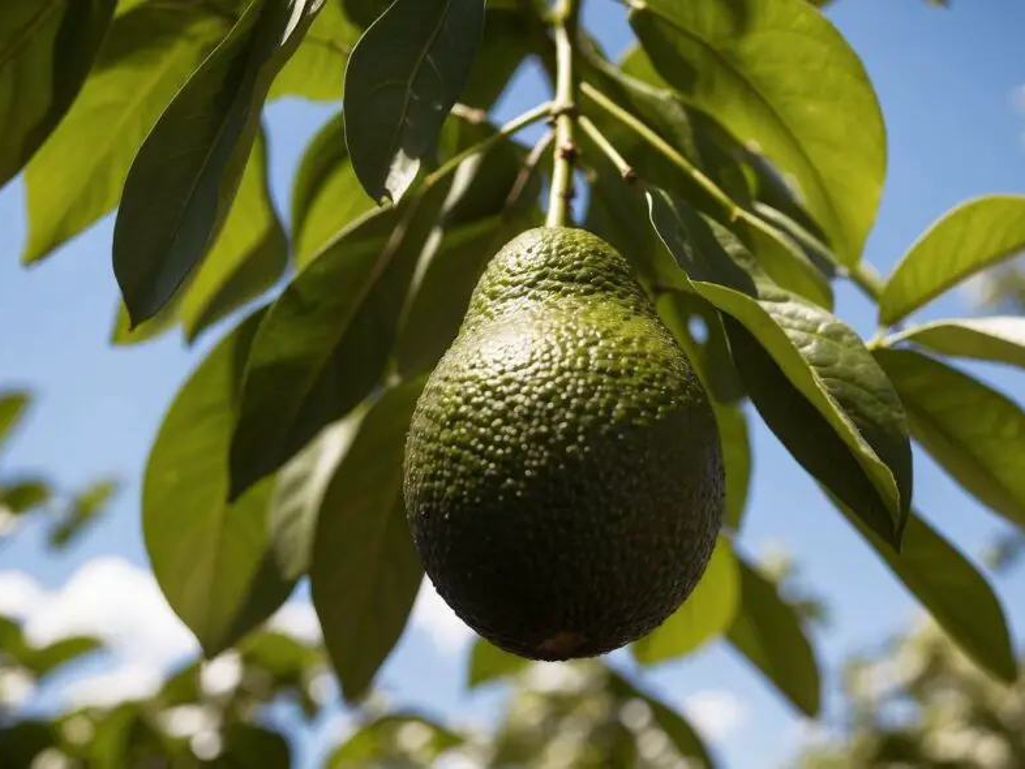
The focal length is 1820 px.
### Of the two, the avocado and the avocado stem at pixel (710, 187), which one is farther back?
avocado stem

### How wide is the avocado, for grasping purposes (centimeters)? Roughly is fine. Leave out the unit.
7

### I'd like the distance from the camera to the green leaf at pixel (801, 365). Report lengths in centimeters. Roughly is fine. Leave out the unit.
43

